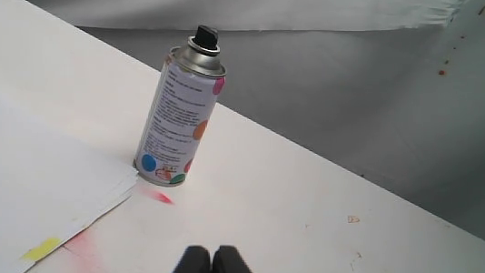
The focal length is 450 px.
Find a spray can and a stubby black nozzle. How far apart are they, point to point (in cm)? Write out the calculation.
Spray can: pixel (192, 81), depth ≈ 33.5 cm
Stubby black nozzle: pixel (206, 35), depth ≈ 33.0 cm
Gap in the image plane ≈ 3.4 cm
Depth gap = 33.5 - 33.0 = 0.5 cm
Straight-line distance = √(gap in the image plane² + depth gap²) = √(3.4² + 0.5²) = 3.4 cm
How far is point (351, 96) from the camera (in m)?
0.94
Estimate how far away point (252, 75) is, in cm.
98.5
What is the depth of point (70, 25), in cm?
76.4
